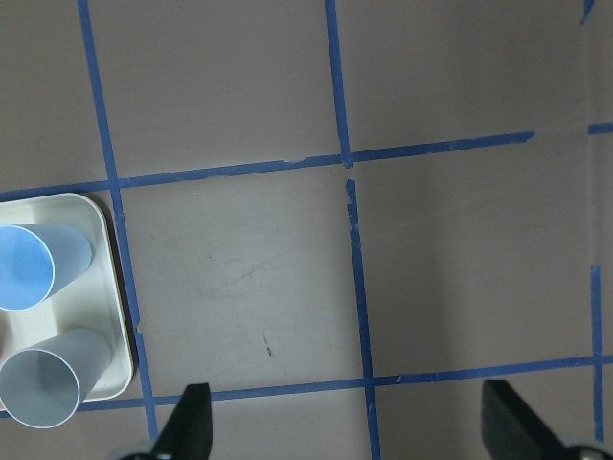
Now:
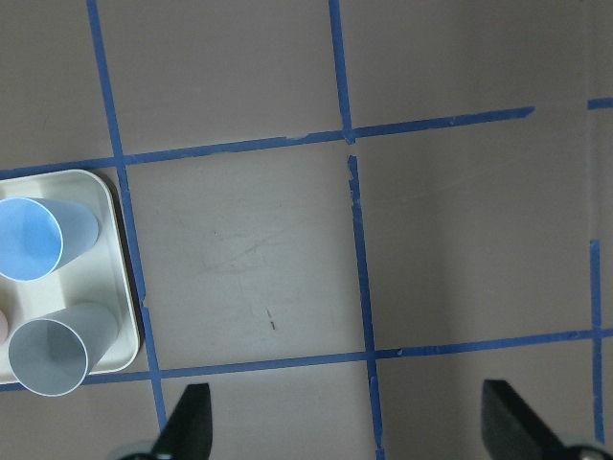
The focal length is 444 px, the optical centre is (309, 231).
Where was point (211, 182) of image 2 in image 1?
[207, 206]
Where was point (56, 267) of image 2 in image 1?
[48, 295]
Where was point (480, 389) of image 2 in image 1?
[480, 416]
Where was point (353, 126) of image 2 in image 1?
[352, 150]
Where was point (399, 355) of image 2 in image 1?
[398, 382]
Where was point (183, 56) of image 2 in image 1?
[179, 79]
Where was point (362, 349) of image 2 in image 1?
[360, 376]
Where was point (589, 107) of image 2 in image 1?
[589, 132]
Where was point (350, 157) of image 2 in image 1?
[348, 181]
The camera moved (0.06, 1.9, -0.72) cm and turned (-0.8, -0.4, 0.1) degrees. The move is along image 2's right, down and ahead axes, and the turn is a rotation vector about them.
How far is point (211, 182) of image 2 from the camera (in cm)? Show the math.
Match in image 1: (207, 206)
Lens distortion: small
Without the rotation = (207, 206) rotated by (0.8, 0.4, -0.1) degrees = (210, 200)
Disparity in y = 200 - 182 = 18 px
Pixels from centre = 200 - 231 = -31 px
Depth = (focal length * move down - pixels from centre * move ahead) / disparity = (444 * 1.9 - (-31) * (-0.72)) / 18 = (843.6 - 22.32) / 18 = 821.28 / 18 = 45.6 cm
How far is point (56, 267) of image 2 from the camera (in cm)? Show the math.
Match in image 1: (48, 295)
Lens distortion: small
Without the rotation = (48, 295) rotated by (0.8, 0.4, -0.1) degrees = (53, 289)
Disparity in y = 289 - 267 = 22 px
Pixels from centre = 289 - 231 = 58 px
Depth = (focal length * move down - pixels from centre * move ahead) / disparity = (444 * 1.9 - 58 * (-0.72)) / 22 = (843.6 - (-41.76)) / 22 = 885.36 / 22 = 40.2 cm
